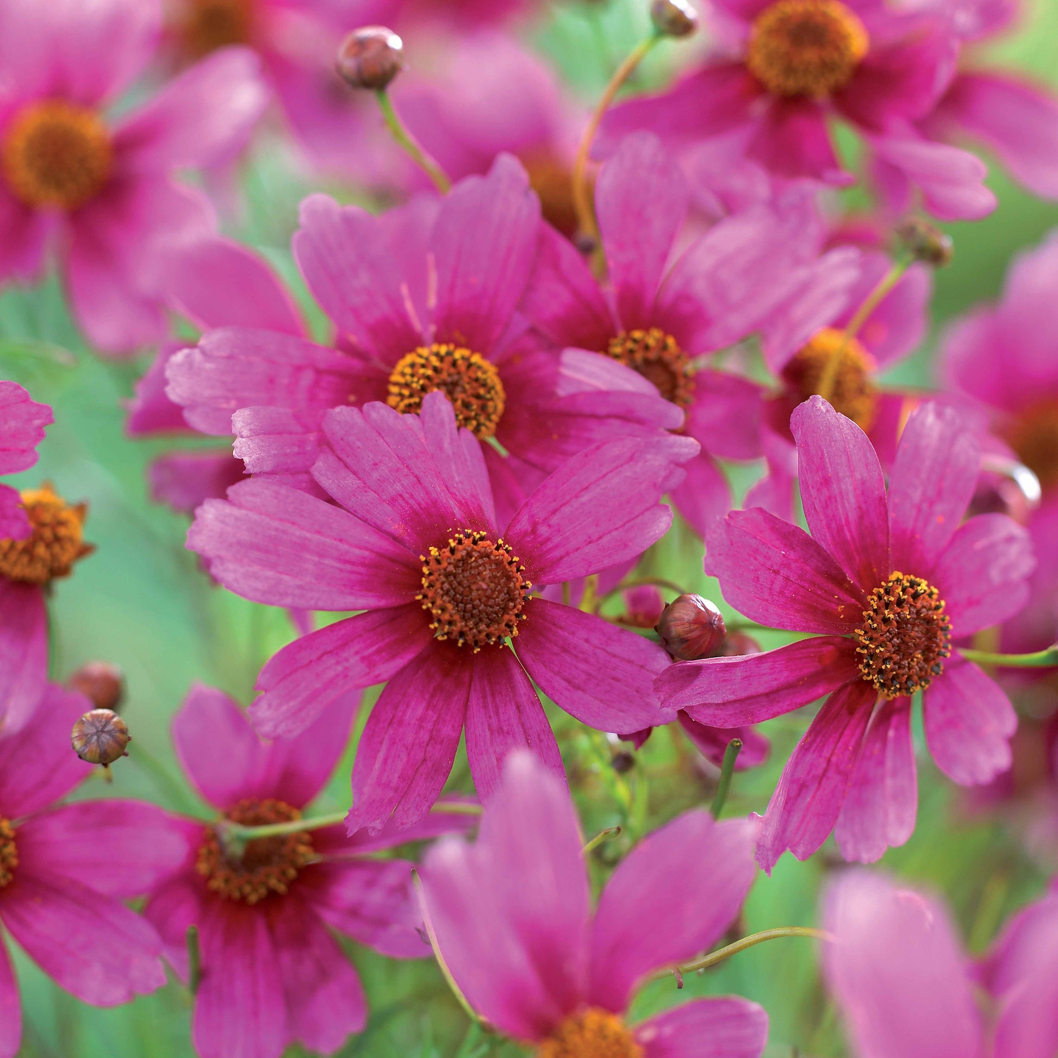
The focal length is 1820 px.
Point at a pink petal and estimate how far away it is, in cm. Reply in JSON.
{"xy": [515, 903], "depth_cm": 14.5}
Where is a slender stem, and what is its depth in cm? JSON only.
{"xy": [591, 131], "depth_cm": 19.8}
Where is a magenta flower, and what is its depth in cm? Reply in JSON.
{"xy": [441, 597], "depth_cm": 17.1}
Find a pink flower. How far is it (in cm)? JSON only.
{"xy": [417, 342], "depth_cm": 18.9}
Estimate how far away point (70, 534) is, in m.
0.19
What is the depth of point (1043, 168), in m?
0.23
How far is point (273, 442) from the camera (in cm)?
16.8
